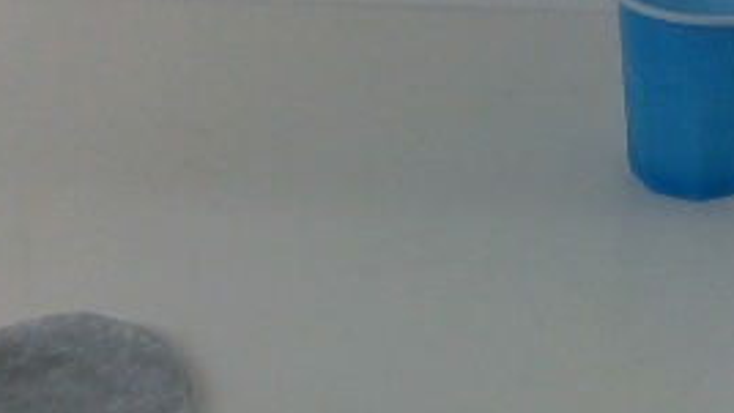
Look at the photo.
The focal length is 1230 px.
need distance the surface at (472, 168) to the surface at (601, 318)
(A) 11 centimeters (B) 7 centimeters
A
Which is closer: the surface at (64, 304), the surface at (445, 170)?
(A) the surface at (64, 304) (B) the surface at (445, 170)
A
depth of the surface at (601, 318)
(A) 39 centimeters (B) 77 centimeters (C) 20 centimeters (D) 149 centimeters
A
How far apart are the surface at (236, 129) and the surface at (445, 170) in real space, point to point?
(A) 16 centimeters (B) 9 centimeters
B
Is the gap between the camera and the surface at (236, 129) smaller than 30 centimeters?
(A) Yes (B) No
B
